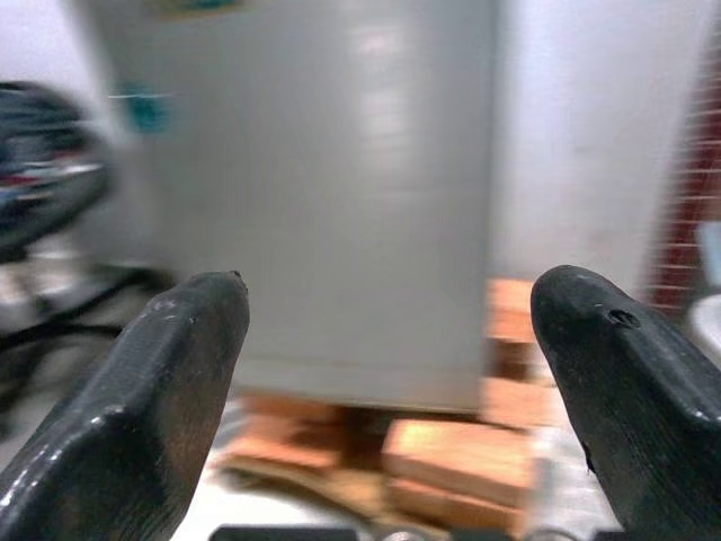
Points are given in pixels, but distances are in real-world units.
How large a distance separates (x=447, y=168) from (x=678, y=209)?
0.610 m

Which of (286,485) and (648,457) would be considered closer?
(648,457)

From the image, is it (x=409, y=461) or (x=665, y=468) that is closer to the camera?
(x=665, y=468)

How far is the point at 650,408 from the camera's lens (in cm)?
6.4

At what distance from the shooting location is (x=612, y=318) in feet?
0.252

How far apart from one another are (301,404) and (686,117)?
891 mm

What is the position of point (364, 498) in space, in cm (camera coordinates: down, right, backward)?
(40.5, -0.1, -80.2)

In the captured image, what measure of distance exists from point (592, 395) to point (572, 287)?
0.021m

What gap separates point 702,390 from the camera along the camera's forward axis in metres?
0.060

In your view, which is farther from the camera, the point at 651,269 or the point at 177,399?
the point at 651,269

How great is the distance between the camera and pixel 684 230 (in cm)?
85.2

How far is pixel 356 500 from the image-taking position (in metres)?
0.802

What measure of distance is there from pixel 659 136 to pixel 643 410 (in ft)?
3.080

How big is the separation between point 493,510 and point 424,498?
4.39 inches

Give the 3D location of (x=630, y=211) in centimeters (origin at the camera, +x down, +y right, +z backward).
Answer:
(-11.3, 51.6, -88.2)

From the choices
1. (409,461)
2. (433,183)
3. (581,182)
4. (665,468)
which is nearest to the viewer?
(665,468)

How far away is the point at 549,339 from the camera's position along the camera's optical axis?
0.094 meters

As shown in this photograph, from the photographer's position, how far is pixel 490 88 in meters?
0.434

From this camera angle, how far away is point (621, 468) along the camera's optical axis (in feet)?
0.235

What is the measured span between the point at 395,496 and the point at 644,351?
2.592 ft

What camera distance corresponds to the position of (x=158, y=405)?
0.060 metres

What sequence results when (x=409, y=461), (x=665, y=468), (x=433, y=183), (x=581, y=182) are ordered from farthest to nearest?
(x=581, y=182)
(x=409, y=461)
(x=433, y=183)
(x=665, y=468)

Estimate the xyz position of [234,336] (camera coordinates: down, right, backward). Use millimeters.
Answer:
(14, -27, -93)
